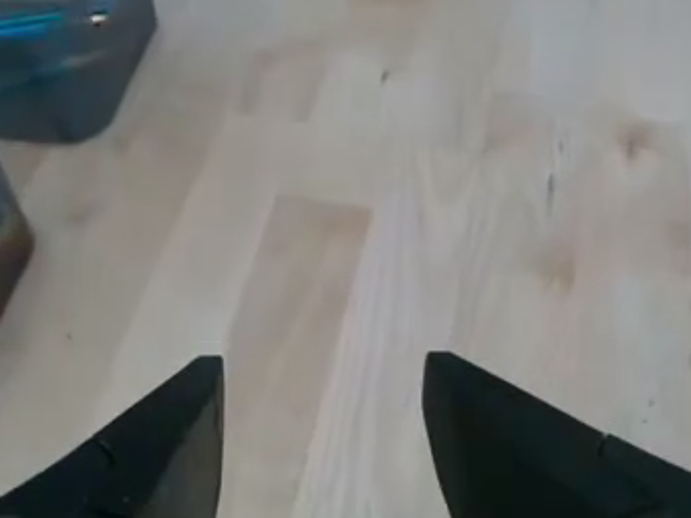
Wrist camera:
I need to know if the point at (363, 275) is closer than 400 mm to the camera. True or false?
true
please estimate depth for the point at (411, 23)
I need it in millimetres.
~394 mm
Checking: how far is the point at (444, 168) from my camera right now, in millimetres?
~334 mm
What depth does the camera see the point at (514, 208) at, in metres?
~0.320 m
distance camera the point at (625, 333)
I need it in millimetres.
~283 mm
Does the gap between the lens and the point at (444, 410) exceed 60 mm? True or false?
true
